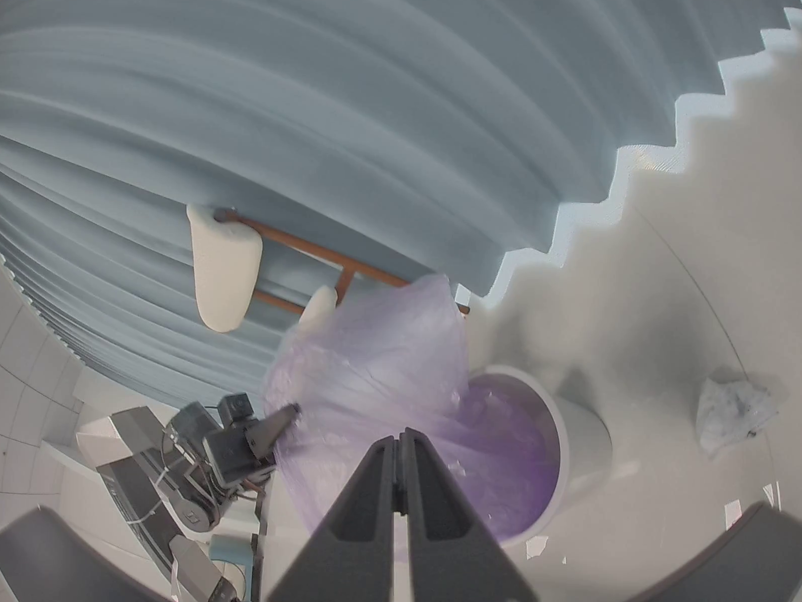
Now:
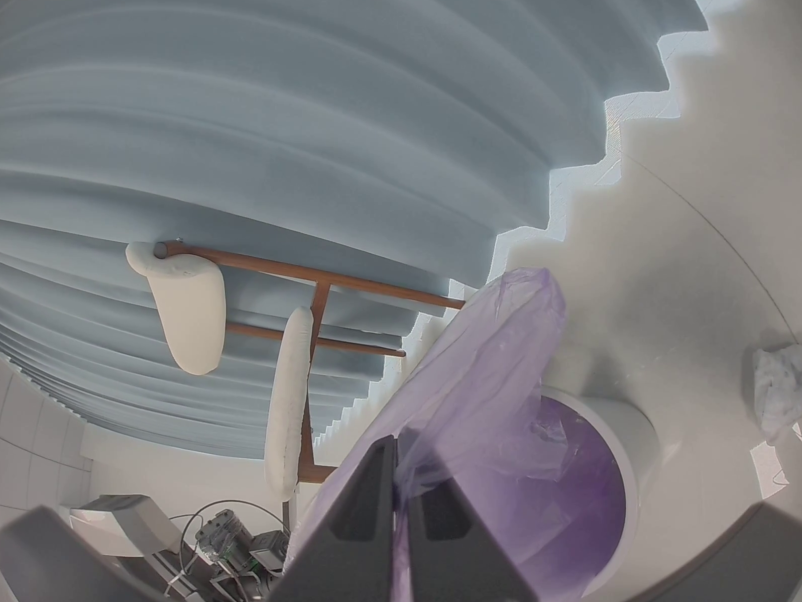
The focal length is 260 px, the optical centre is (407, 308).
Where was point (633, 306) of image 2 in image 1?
[607, 330]
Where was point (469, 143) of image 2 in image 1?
[491, 172]
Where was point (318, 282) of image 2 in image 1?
[345, 267]
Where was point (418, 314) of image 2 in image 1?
[425, 311]
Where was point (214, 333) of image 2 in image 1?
[241, 297]
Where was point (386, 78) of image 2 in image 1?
[432, 108]
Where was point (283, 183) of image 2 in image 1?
[332, 179]
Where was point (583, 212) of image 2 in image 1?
[582, 244]
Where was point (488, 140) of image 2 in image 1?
[508, 171]
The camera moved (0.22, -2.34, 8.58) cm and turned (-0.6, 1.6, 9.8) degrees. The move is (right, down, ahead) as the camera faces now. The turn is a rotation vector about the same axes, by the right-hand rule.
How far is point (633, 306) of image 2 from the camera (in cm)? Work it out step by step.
Match in image 1: (607, 330)
Lens distortion: too large to triangulate
Depth ≈ 33.2 cm
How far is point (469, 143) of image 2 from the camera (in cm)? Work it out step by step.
Match in image 1: (491, 172)
Lens distortion: too large to triangulate
Depth ≈ 37.7 cm
